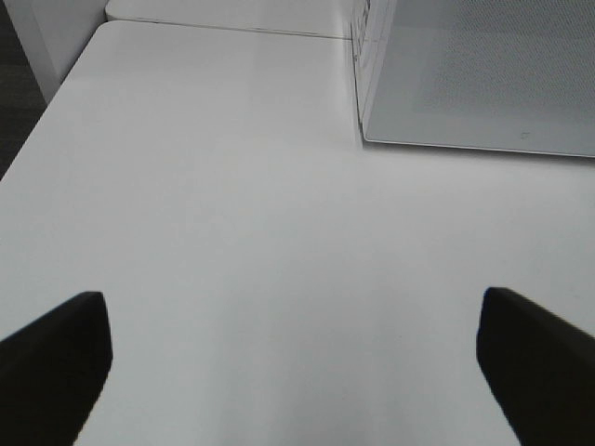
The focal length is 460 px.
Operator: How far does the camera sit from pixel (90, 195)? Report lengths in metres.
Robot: Maybe 0.451 metres.
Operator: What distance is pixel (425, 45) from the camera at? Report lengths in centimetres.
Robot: That's 42.7 centimetres.
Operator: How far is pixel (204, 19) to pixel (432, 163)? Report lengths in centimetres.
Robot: About 41.6 centimetres apart.
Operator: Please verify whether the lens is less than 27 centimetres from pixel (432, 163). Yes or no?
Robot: no
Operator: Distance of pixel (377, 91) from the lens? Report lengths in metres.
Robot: Looks like 0.468 metres.
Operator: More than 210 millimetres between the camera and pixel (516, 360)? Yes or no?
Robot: no
